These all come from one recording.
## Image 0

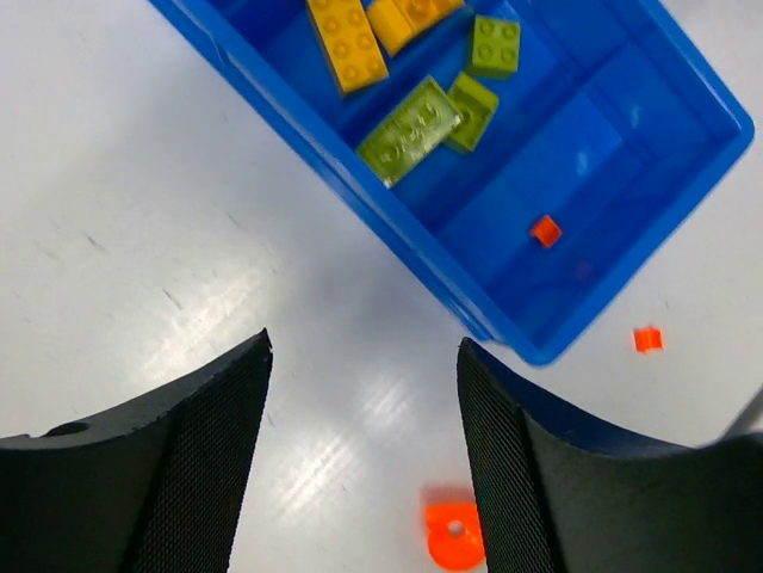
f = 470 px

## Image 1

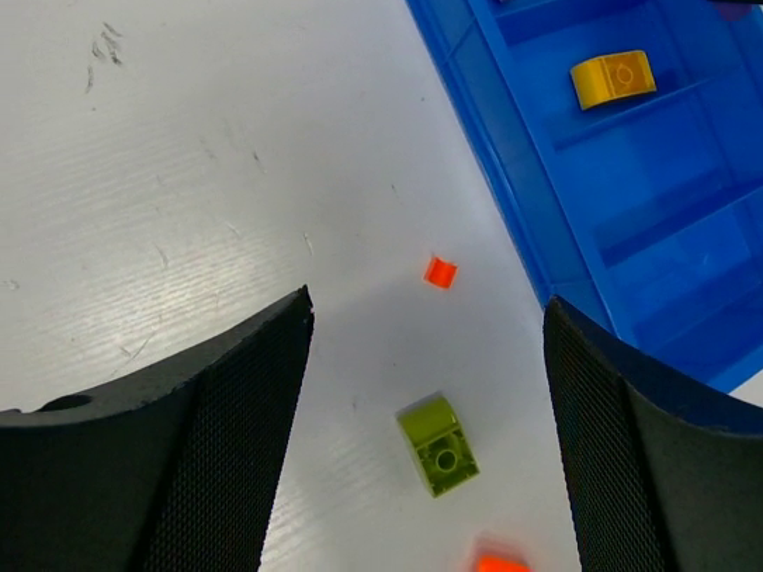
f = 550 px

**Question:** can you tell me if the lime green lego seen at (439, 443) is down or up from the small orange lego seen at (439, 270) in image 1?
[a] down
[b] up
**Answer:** [a]

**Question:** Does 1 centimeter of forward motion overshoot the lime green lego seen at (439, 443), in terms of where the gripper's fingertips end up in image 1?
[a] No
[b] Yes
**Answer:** [a]

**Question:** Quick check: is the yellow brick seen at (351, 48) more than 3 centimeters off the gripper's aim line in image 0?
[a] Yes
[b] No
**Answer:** [b]

